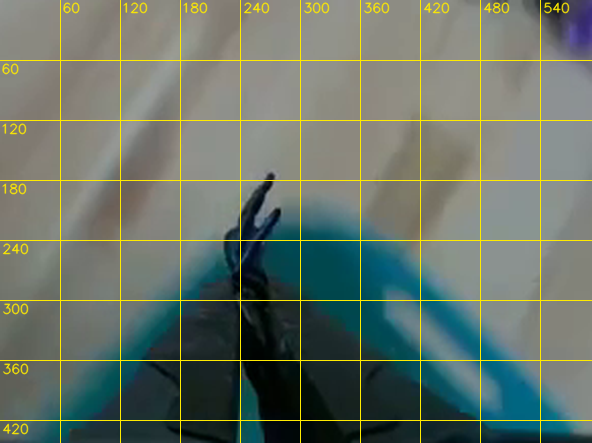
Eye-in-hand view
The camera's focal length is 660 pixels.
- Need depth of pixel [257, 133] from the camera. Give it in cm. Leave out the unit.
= 26
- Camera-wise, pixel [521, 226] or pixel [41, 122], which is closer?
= pixel [41, 122]
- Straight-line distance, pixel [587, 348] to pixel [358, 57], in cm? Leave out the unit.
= 16
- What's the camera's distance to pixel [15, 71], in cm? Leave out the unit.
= 23
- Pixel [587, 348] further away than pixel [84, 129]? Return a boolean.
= true
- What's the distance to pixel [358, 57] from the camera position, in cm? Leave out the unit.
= 29
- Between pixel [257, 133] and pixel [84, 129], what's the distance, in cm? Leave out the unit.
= 7
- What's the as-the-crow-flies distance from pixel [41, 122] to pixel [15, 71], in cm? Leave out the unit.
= 2
